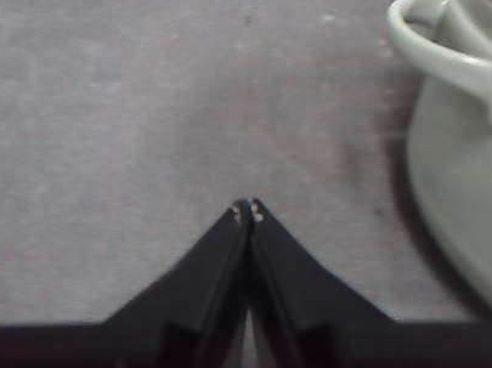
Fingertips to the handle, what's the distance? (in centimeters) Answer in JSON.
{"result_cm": 11.2}
